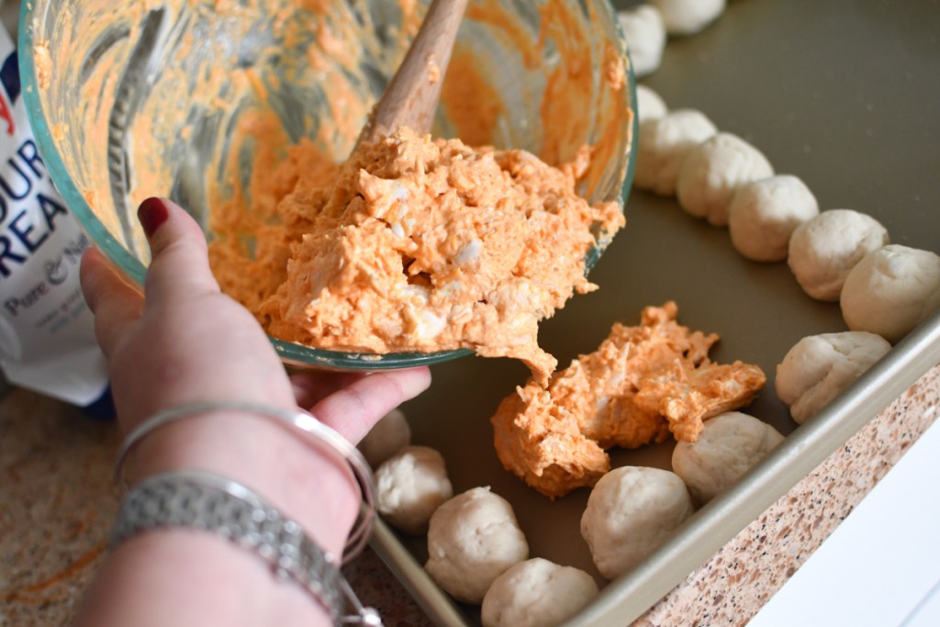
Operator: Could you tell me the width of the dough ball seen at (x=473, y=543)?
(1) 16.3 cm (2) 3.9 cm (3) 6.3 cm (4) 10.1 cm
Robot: (2) 3.9 cm
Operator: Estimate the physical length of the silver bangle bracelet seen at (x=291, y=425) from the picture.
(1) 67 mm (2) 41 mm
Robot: (1) 67 mm
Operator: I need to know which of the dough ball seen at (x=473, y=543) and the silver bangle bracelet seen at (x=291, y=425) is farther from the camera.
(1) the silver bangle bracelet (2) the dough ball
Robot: (2) the dough ball
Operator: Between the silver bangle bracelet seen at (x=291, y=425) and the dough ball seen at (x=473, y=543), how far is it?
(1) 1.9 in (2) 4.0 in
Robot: (2) 4.0 in
